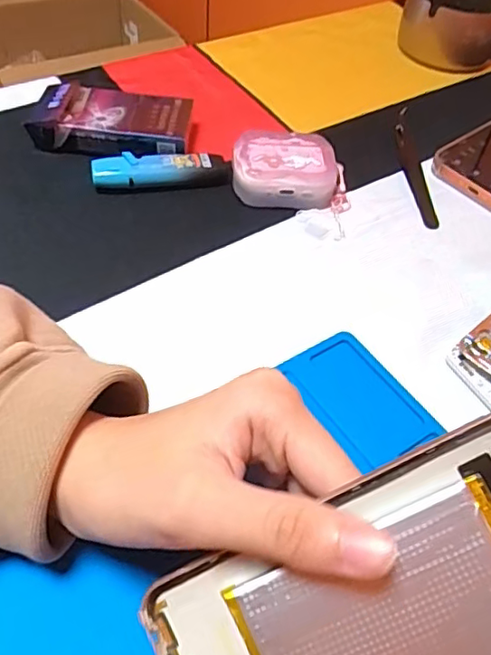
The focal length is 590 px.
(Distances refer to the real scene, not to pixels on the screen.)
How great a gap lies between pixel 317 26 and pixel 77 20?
654 mm

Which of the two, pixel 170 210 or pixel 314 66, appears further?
pixel 314 66

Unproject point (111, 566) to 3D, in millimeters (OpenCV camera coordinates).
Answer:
(-50, 90, 229)

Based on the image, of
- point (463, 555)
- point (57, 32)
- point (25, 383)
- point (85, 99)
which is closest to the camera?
point (463, 555)

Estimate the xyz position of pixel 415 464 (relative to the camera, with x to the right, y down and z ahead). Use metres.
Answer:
(0.049, 0.039, 0.169)

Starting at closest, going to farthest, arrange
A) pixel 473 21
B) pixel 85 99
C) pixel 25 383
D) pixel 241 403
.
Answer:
pixel 241 403
pixel 25 383
pixel 85 99
pixel 473 21

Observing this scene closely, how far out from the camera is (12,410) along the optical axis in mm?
204

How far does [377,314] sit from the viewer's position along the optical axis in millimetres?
330

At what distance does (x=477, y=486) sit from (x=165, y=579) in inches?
3.76

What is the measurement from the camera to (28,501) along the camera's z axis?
0.635 ft

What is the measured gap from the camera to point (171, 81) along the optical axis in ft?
1.56

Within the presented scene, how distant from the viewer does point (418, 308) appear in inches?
13.23

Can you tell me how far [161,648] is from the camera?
182mm

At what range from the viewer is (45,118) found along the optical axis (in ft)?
1.27

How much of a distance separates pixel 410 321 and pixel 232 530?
0.20m

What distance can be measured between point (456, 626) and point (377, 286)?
0.21 meters

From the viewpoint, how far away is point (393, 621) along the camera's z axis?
0.541ft

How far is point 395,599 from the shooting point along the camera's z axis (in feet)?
0.54

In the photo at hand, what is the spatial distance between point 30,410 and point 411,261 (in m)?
0.24

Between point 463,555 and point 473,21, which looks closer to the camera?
point 463,555

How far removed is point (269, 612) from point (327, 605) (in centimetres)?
1.7

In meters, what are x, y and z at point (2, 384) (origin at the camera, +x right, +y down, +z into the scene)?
(-0.083, 0.020, 0.209)

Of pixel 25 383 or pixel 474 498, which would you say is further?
pixel 25 383
